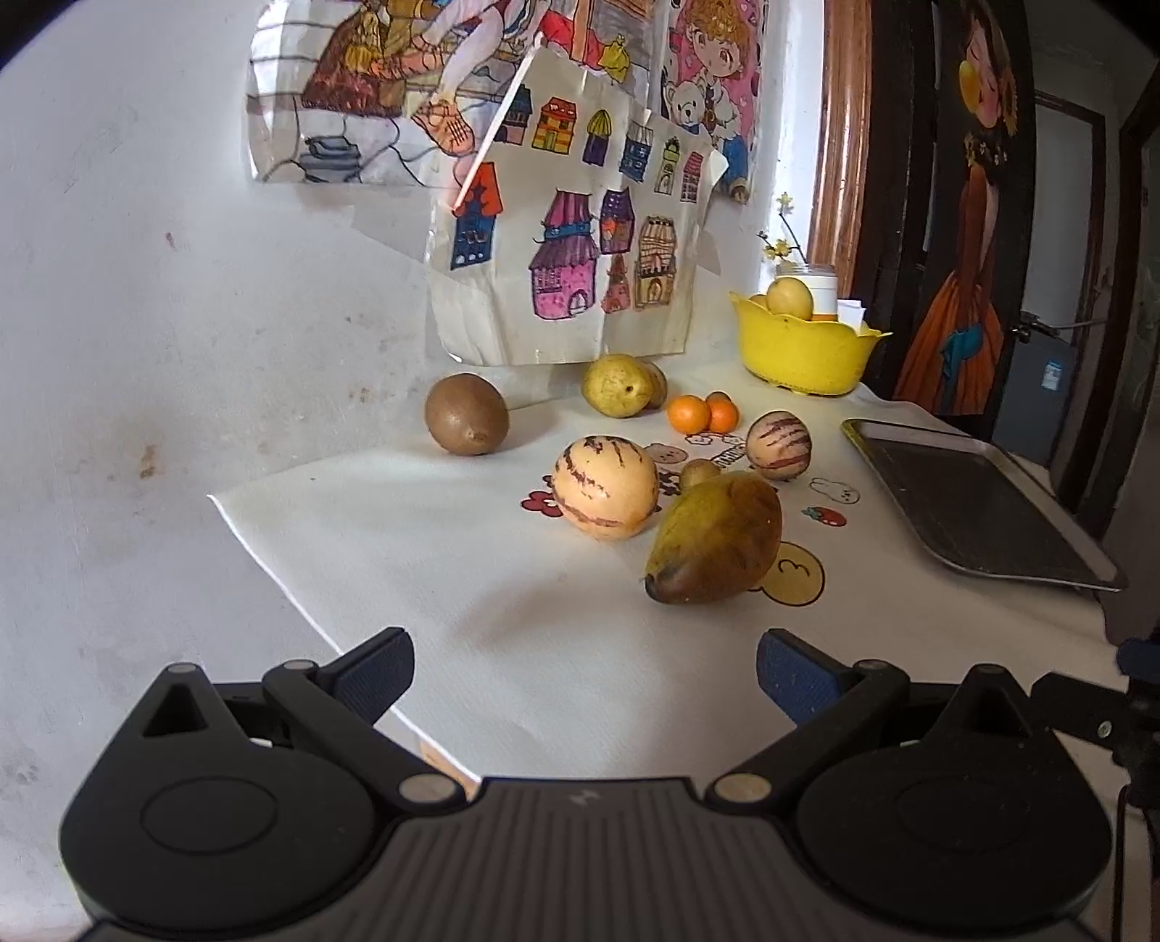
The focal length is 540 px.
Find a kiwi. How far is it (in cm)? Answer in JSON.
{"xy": [465, 414], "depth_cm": 32.6}
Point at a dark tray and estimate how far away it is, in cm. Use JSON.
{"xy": [960, 492], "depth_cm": 39.2}
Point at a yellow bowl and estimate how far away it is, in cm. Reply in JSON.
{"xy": [819, 358], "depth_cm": 57.8}
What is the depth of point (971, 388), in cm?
113.0
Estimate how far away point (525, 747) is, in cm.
15.7
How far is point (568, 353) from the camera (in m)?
0.455
